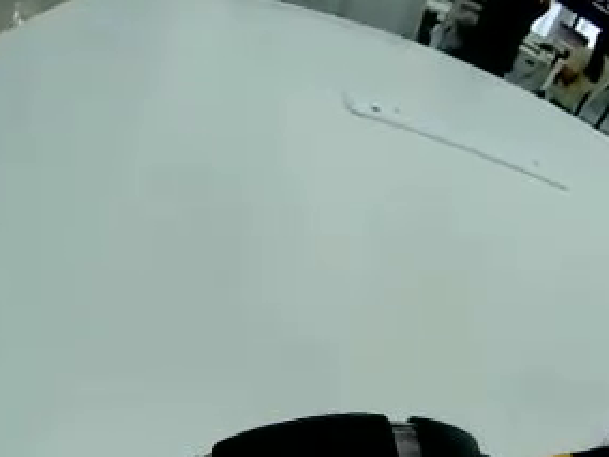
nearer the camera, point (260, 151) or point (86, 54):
Point (260, 151).
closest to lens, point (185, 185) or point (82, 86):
Point (185, 185).
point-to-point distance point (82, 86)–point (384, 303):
31.2 cm.
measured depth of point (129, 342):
17.9 cm.
